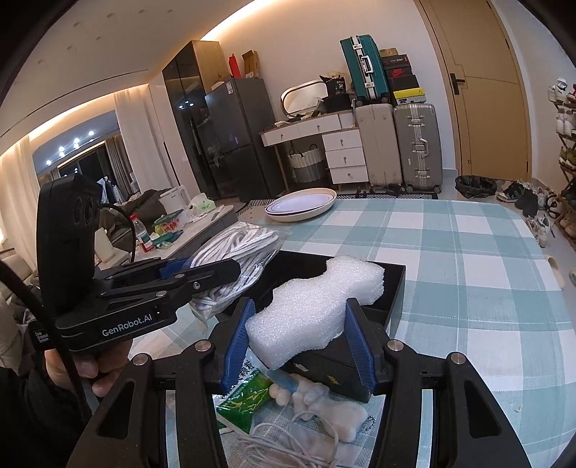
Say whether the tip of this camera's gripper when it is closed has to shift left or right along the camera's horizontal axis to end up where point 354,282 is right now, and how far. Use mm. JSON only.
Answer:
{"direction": "right", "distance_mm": 32}

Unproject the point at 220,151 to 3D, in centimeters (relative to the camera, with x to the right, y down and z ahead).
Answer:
(-97.0, -121.2, 241.5)

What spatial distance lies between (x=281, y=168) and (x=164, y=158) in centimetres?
215.8

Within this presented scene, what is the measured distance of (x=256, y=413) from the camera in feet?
0.573

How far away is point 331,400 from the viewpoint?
0.160m

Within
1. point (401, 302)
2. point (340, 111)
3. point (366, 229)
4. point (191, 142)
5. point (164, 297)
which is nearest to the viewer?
point (164, 297)

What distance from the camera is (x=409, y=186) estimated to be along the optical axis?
1622 mm

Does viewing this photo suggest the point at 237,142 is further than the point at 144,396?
Yes

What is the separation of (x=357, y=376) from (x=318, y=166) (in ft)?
6.855

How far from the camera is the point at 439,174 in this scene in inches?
55.89

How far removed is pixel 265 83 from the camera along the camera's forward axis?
2037 mm

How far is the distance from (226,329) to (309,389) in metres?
0.121

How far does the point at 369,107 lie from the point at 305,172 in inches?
34.65

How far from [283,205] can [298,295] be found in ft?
1.772

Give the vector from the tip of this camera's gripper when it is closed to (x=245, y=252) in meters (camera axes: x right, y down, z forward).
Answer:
(-0.044, -0.034, 0.048)

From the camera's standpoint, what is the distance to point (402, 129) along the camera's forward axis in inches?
54.54

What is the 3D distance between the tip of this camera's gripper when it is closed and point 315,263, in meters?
0.140

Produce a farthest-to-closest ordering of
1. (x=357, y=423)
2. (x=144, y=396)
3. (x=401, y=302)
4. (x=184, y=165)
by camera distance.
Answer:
1. (x=184, y=165)
2. (x=401, y=302)
3. (x=357, y=423)
4. (x=144, y=396)

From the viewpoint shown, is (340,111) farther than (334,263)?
Yes

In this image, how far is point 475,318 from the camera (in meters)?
0.191

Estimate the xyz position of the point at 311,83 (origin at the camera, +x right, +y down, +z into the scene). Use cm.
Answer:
(13.5, -169.9, 180.1)

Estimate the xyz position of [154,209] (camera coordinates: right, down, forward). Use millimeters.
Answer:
(-1250, -347, 1602)

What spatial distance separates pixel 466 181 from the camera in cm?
92.9

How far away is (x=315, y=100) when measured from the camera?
1.667m

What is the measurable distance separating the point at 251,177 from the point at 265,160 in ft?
0.839

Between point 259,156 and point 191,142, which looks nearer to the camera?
point 259,156

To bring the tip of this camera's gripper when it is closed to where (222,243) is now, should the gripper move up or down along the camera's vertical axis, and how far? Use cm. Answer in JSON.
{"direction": "up", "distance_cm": 4.2}
